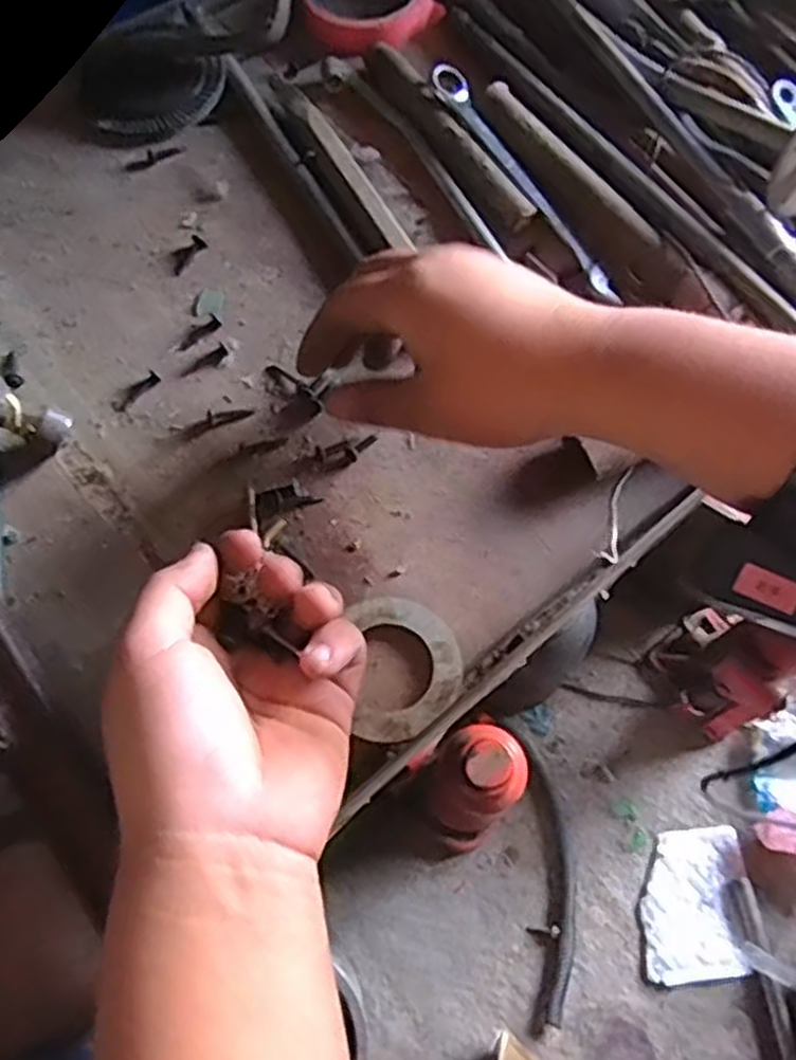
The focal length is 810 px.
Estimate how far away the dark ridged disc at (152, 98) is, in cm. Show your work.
Edge pixels: (79, 91), (224, 91)
Physical span across the view ≈ 9.6 cm
Apparent span = 224 − 79 = 145 px
Depth = focal length × physical span / apparent span = 810 × 9.6 / 145 = 53.6 cm
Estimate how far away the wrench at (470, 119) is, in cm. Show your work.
Edge pixels: (434, 66), (614, 304)
Physical span across the view ≈ 18.7 cm
Apparent span = √((614 − 434)² + (304 − 66)²) = 298 px
Depth = focal length × physical span / apparent span = 810 × 18.7 / 298 = 50.8 cm
